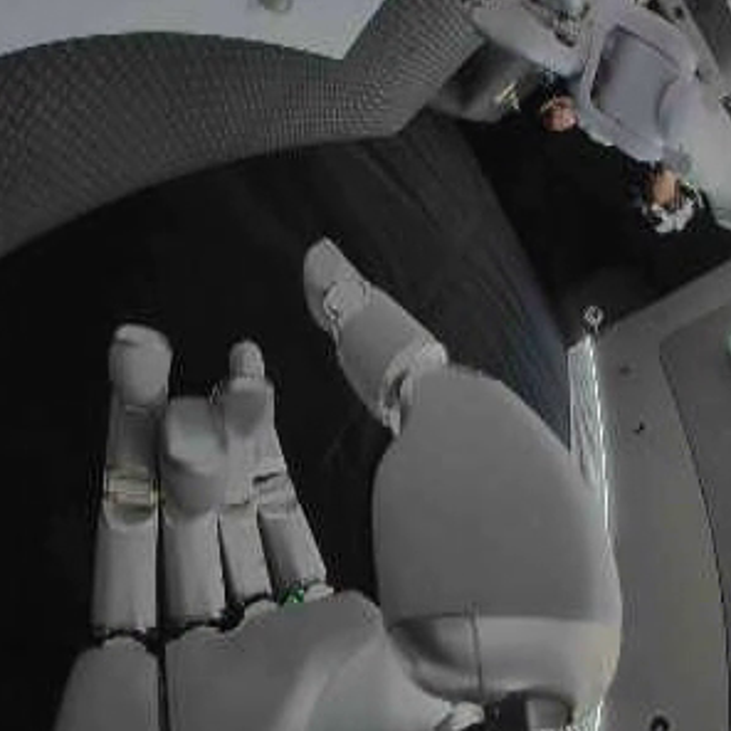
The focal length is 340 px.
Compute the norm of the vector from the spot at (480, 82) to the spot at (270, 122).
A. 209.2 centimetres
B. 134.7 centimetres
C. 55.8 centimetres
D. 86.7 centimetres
B. 134.7 centimetres

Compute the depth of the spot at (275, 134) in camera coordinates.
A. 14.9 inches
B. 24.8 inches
A. 14.9 inches

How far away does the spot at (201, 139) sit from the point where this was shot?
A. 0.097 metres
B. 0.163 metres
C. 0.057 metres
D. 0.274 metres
D. 0.274 metres

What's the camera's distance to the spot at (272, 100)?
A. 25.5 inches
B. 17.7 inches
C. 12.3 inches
C. 12.3 inches

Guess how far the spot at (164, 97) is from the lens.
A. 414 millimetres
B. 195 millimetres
B. 195 millimetres

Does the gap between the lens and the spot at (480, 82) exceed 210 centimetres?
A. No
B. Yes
A. No

